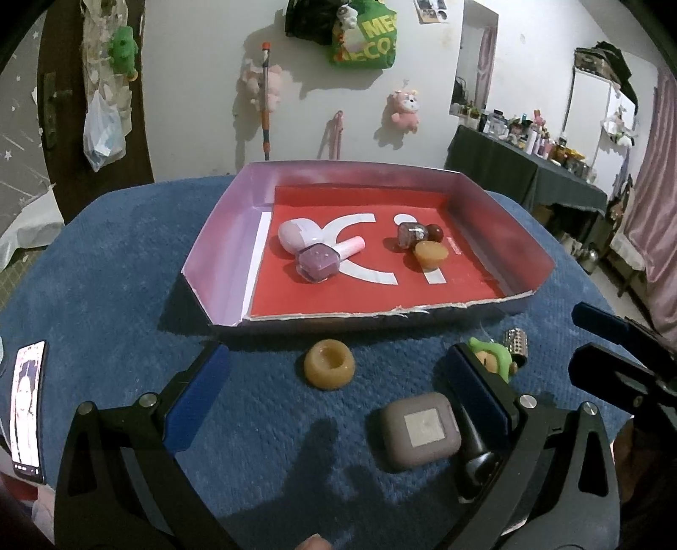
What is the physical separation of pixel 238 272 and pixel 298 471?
0.17 meters

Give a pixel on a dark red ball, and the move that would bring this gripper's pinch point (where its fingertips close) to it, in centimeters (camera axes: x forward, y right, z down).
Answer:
(434, 232), offset (14.0, 10.8, -7.8)

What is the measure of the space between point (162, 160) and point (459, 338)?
147.1 cm

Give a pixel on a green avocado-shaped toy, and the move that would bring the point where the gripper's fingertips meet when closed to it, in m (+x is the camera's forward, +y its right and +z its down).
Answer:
(493, 360), offset (0.007, 0.099, 0.021)

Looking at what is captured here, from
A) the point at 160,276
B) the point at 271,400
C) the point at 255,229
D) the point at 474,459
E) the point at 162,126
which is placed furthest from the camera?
the point at 162,126

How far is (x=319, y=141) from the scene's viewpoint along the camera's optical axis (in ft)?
3.87

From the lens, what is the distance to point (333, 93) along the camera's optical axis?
1024 mm

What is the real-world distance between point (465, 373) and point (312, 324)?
0.334 ft

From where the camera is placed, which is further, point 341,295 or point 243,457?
point 341,295

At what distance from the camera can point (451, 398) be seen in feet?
0.50

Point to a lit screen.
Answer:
(28, 406)

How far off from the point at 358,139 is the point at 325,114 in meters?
0.21

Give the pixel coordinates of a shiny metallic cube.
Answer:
[408,234]

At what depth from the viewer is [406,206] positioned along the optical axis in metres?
0.34

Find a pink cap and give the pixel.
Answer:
(321,262)

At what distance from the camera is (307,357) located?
16.1 cm

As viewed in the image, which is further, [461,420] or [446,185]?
[446,185]

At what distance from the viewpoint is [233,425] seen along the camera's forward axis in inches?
5.17

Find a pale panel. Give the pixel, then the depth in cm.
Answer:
(418, 429), 12.3 cm

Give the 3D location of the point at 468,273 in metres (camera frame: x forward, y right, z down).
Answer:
(0.252, 0.139, 0.002)

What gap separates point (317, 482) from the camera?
11.1cm

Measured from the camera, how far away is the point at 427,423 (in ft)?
0.41

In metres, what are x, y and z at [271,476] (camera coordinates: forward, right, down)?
(0.111, -0.037, 0.115)
